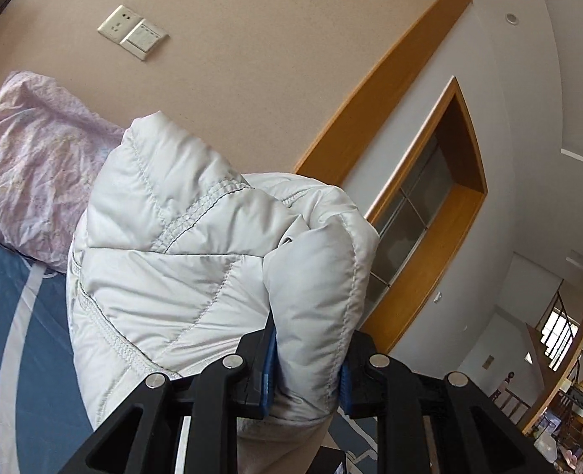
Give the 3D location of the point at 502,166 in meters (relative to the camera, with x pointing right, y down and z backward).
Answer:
(1.726, -0.607, -1.550)

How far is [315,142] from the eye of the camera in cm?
72.4

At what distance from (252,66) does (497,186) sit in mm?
2071

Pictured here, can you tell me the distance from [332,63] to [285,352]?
2.636 ft

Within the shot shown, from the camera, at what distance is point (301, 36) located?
567mm

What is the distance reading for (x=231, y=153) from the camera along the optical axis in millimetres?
631

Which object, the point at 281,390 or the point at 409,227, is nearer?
the point at 281,390

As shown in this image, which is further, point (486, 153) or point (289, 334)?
point (486, 153)

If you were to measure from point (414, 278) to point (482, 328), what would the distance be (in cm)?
386.2

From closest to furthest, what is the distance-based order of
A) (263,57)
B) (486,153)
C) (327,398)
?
(327,398), (263,57), (486,153)

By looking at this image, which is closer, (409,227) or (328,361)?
(328,361)

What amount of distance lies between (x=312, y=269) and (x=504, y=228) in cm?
310.2

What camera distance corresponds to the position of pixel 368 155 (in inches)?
32.78

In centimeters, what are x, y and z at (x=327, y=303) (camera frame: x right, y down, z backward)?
(1.2, 2.2, -8.2)

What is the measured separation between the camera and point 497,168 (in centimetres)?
149.1

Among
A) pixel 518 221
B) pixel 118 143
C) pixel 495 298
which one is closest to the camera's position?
pixel 118 143

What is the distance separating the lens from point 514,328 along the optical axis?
10.114 feet

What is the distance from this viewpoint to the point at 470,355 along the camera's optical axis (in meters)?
3.491

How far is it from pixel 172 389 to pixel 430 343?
2.644 meters

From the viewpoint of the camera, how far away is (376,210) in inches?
37.25

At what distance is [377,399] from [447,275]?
1.906m

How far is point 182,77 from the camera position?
1.608 ft

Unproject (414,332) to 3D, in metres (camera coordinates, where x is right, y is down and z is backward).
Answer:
(0.921, 0.714, -1.690)
